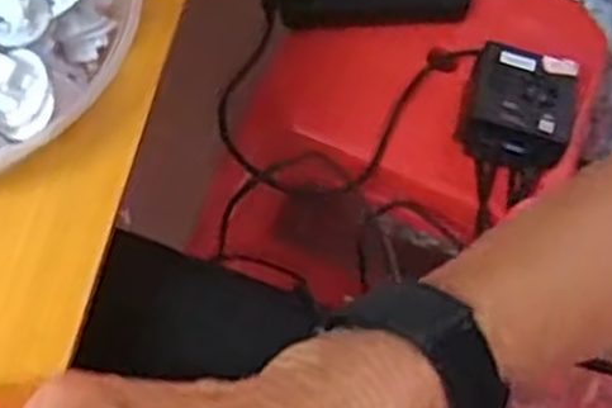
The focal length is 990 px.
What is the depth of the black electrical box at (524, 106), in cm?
74.8
